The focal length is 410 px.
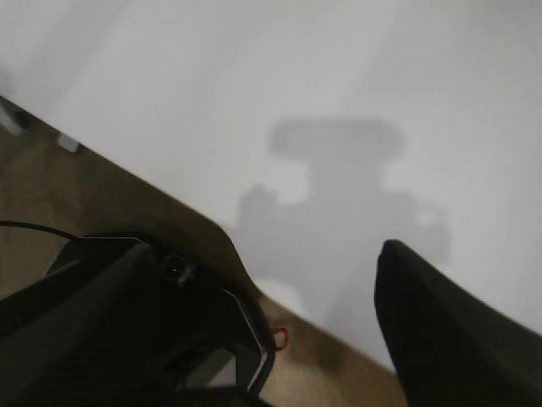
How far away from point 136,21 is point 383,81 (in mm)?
189

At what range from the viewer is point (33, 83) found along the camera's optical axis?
31.6 cm

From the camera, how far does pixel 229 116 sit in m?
0.295

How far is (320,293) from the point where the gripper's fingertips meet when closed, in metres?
0.155

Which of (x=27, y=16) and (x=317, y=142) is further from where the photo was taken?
(x=27, y=16)

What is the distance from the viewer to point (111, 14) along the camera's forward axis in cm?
32.0

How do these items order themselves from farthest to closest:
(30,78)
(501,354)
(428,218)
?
(30,78) → (428,218) → (501,354)

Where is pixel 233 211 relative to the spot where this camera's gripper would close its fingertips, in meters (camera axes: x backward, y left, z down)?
(-0.161, 0.026, -0.009)

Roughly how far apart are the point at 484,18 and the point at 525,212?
0.136 meters

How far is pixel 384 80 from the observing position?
0.288 metres

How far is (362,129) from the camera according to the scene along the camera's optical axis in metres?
0.284

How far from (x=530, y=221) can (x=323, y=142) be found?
139 millimetres

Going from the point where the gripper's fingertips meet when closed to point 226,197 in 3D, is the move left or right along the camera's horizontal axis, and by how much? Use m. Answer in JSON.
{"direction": "left", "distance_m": 0.031}

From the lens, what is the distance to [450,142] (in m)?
0.276

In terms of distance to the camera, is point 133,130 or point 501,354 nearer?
point 501,354

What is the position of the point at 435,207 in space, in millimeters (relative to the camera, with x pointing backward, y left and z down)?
(-270, -105, 12)

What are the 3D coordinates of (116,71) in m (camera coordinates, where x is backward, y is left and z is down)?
(-0.311, 0.116, -0.086)

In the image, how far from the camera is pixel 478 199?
0.268 m

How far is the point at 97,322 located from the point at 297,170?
0.689 ft

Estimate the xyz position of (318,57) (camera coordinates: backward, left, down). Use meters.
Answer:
(-0.297, -0.032, -0.093)

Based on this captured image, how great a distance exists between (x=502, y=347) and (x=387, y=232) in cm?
20.4

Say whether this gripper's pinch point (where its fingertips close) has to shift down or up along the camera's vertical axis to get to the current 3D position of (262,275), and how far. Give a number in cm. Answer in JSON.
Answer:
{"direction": "down", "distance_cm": 3.2}

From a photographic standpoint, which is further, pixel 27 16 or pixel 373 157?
pixel 27 16

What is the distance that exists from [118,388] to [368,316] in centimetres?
19.6

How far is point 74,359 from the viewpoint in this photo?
0.238ft

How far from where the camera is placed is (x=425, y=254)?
0.265 m

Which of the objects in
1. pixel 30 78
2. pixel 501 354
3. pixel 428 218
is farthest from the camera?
pixel 30 78
